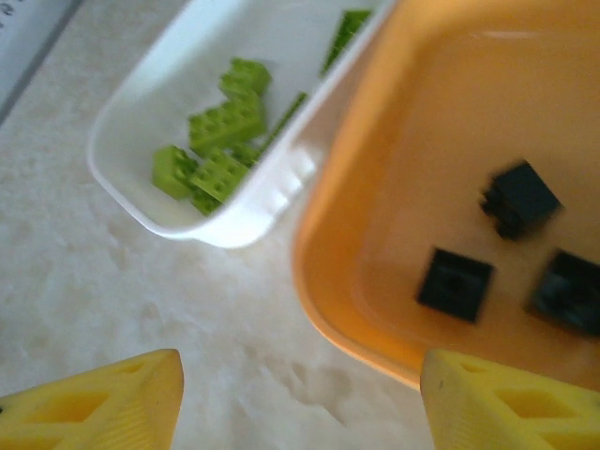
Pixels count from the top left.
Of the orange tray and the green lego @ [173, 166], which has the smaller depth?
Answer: the orange tray
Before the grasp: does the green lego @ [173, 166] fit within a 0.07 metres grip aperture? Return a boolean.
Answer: true
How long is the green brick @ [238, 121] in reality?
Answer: roughly 0.066 metres
